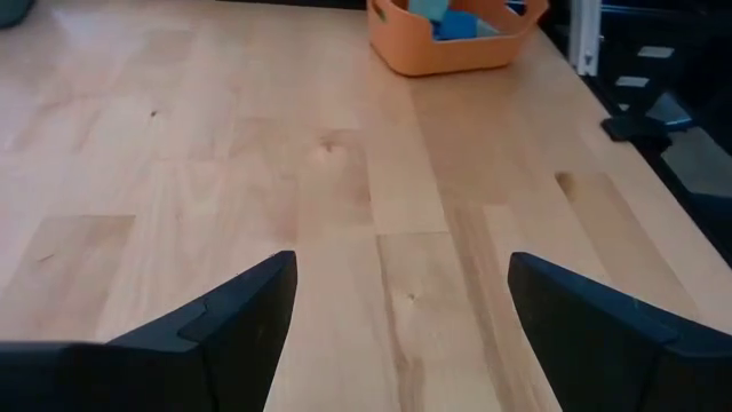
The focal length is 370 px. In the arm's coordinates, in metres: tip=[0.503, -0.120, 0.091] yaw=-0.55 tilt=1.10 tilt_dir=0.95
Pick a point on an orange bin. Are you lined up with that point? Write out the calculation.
Orange bin: pixel (451, 46)
Going straight down, the gripper lands at: (367, 377)
Offset right in the image ≈ 0.067 m
Offset up in the image ≈ 0.263 m
Image right, in the arm's axes = (cos(yaw), sin(yaw)) = (cos(-0.55), sin(-0.55)) = (0.853, -0.523)
Image up, in the arm's axes = (-sin(yaw), cos(yaw)) = (0.523, 0.853)
Move = offset right × image right + offset up × image up = 0.067 × (0.853, -0.523) + 0.263 × (0.523, 0.853) = (0.195, 0.189) m
Target = tip + move = (0.503, -0.120) + (0.195, 0.189) = (0.698, 0.069) m
Distance to move = √(0.195² + 0.189²) = 0.272 m
Lined up (within 0.02 m)? 0.272 ≥ 0.02, so no
